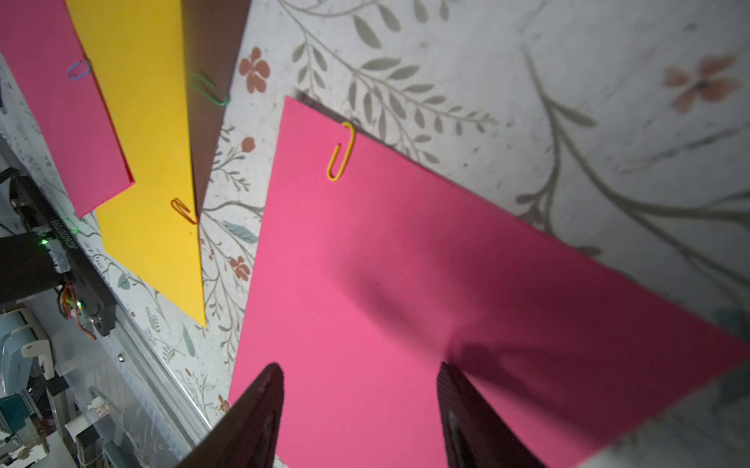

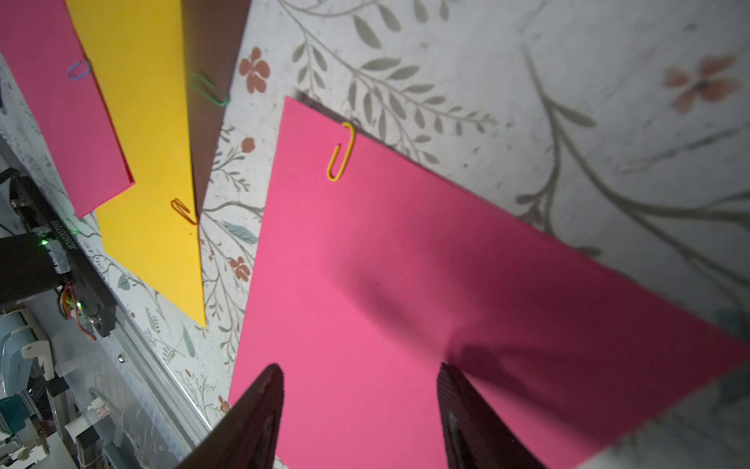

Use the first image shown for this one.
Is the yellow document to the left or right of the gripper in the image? Left
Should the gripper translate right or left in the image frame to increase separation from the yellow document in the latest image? Right
